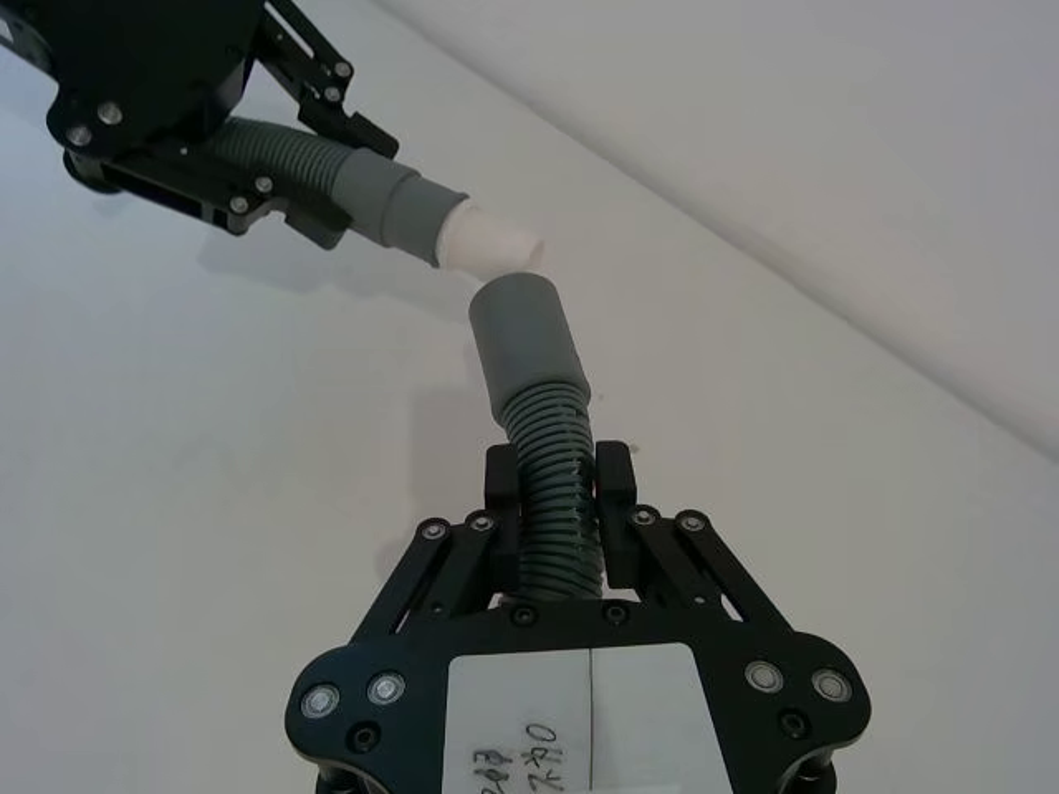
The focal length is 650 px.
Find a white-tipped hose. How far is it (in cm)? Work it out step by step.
Location: (480, 243)
Endpoints: (443, 228), (523, 270)
Apparent size = sqrt((523 - 443)^2 + (270 - 228)^2) = 90 px
Real size: about 2.5 cm
Depth = focal length * real size / apparent size = 650 * 2.5 / 90 = 18.1 cm
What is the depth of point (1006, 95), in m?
0.245
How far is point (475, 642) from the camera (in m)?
0.109
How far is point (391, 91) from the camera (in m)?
0.370
